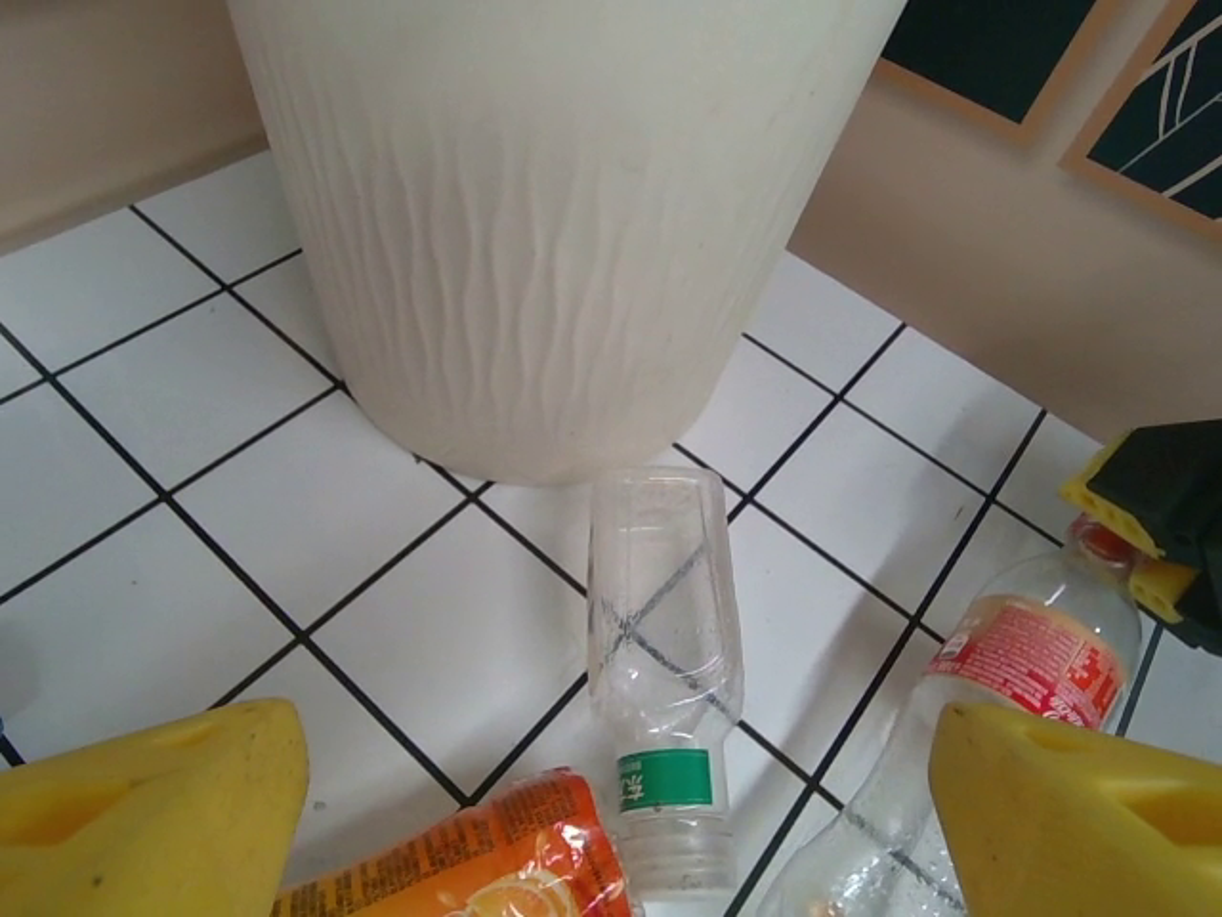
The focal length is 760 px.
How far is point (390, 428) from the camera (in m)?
0.374
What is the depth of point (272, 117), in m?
0.262
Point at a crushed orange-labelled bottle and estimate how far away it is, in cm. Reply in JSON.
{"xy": [524, 854], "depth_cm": 22.9}
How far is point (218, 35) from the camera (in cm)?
48.0
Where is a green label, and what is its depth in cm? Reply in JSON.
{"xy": [655, 778], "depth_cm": 26.6}
